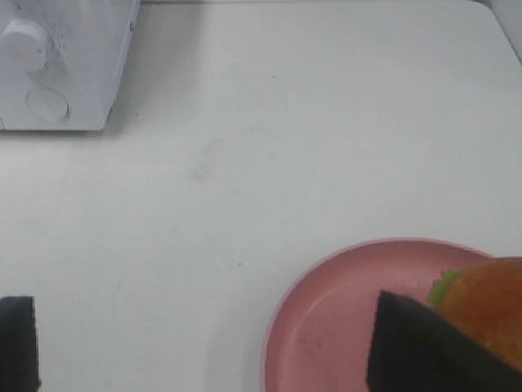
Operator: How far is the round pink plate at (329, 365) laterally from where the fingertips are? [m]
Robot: Right by 0.087 m.
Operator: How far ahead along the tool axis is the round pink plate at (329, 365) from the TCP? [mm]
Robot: Around 221 mm.
